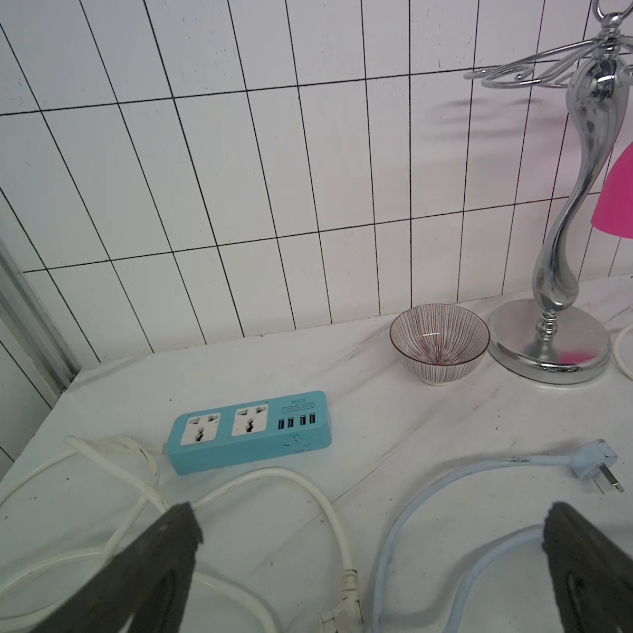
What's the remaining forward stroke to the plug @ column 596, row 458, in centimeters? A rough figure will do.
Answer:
17 cm
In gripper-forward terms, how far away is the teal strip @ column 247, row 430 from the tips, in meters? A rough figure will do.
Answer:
0.20 m
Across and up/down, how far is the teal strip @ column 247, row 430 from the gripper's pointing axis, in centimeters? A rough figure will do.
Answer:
Left 11 cm; down 16 cm
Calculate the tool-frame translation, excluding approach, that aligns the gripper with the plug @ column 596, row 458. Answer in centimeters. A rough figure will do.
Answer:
Right 21 cm; down 16 cm
